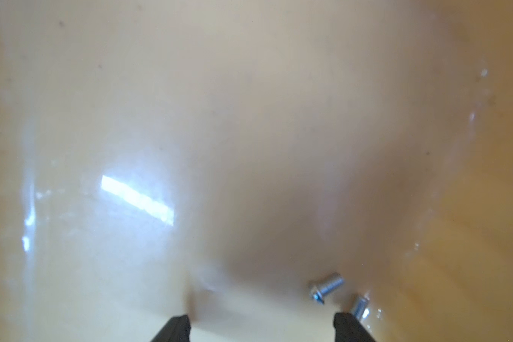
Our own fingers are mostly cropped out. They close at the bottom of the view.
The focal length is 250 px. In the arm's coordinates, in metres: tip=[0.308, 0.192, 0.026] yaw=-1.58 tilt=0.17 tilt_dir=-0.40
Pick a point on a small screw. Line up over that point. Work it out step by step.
Small screw: at (360, 301)
Spot straight below the gripper: (259, 300)
Gap right in the image ≈ 0.044 m
Gap up in the image ≈ -0.001 m
Image right, in the arm's axes = (cos(yaw), sin(yaw)) = (cos(-1.58), sin(-1.58)) = (-0.009, -1.000)
Image up, in the arm's axes = (-sin(yaw), cos(yaw)) = (1.000, -0.009)
Move = gap right * image right + gap up * image up = 0.044 * (-0.009, -1.000) + (-0.001) * (1.000, -0.009) = (-0.001, -0.044) m
Target = tip + move = (0.308, 0.192) + (-0.001, -0.044) = (0.307, 0.148) m
Length of the move = sqrt((-0.001)^2 + (-0.044)^2) = 0.044 m
Lined up to begin with (within 0.02 m)? 0.044 >= 0.02, so no
